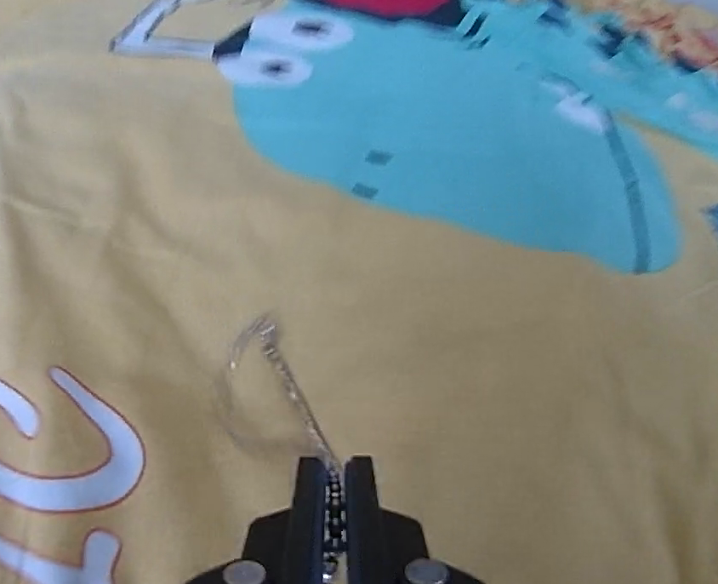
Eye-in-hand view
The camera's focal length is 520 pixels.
1. From the camera, how far is the point at column 418, row 467? In cm, please.
In this image, the depth of the point at column 418, row 467 is roughly 19.2 cm.
2. How far is the point at column 199, row 552 from me, looking through this camera? In cm, please.
Along the camera's viewing axis, the point at column 199, row 552 is 16.1 cm out.
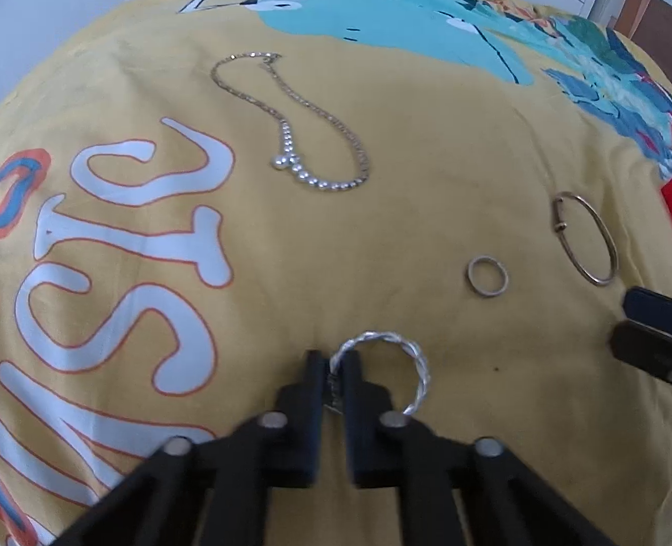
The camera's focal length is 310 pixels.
3. From the camera, how far is the point at column 277, row 47? In cm, please.
In this image, the depth of the point at column 277, row 47 is roughly 20.8 cm.
4. How far is the point at column 299, row 307 from me, looking through this camera? In cm, please.
Along the camera's viewing axis, the point at column 299, row 307 is 11.6 cm out.
